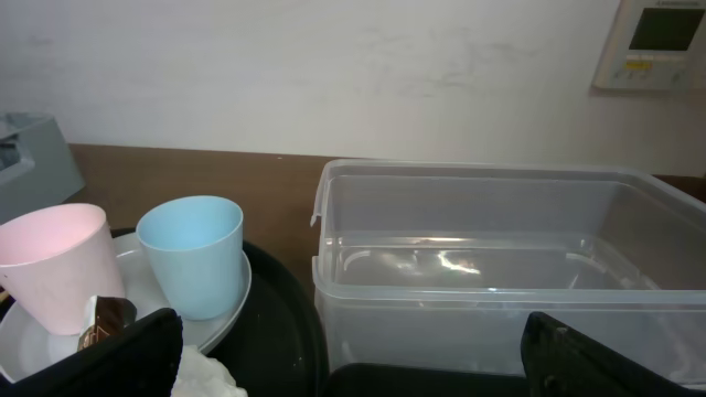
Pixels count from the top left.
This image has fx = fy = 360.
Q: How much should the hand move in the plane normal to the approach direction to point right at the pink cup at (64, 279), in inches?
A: Left by 7.8 in / down by 3.2 in.
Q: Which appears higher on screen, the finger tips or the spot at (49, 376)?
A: The finger tips.
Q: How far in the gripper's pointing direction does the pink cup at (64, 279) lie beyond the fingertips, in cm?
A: ~12.5 cm.
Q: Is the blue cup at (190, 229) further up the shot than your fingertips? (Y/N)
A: Y.
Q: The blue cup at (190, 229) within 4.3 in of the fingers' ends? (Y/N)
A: N.
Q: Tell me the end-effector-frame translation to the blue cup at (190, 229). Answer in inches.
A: Left by 5.3 in / down by 3.1 in / forward by 7.4 in.
